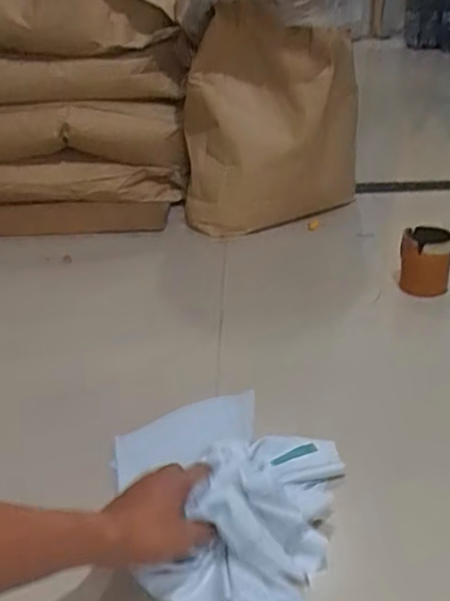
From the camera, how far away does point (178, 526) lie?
59.2cm

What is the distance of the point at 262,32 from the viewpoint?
125.4cm

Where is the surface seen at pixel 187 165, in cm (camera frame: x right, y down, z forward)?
(-8.3, -30.4, 152.6)

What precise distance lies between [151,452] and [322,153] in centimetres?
76.9

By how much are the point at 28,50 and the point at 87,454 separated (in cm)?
83.6

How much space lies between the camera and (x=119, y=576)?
63.2cm

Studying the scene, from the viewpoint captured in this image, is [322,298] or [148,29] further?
[148,29]

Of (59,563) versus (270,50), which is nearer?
(59,563)

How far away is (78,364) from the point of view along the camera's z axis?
3.497 ft

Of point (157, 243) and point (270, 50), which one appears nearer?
point (270, 50)

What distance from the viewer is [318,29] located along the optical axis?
1190 millimetres

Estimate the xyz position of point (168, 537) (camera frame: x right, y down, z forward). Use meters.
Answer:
(-0.049, 0.206, 0.581)

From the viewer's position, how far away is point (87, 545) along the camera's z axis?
496 millimetres

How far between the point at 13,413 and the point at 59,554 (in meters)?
0.601

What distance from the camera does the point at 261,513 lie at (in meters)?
0.637

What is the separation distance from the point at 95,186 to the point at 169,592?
1093mm

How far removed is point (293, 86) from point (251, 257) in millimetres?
329

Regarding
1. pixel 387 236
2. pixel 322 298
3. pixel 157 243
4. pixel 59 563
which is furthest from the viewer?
pixel 157 243

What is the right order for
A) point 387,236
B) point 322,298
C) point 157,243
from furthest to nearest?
point 157,243
point 387,236
point 322,298

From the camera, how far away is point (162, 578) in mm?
630

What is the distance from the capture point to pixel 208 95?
1320 millimetres

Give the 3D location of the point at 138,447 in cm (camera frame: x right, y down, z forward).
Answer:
(-10.9, 18.6, 84.4)

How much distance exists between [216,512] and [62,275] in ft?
2.773
